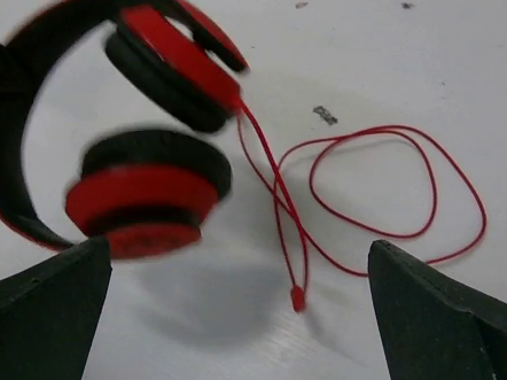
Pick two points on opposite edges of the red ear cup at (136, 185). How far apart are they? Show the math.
Real span ≈ 7.3 cm
Edges: (86, 153), (200, 226)
Span in pixels = √((200 - 86)² + (226 - 153)²) = 135 px
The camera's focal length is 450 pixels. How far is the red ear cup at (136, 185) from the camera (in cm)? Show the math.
Depth = focal length · real span / span in pixels = 450 · 7.3 / 135 = 24.3 cm
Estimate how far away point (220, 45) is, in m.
0.266
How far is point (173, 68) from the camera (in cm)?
23.1
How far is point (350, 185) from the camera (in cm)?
41.4
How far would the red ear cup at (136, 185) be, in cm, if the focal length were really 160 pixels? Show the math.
Depth = focal length · real span / span in pixels = 160 · 7.3 / 135 = 8.7 cm
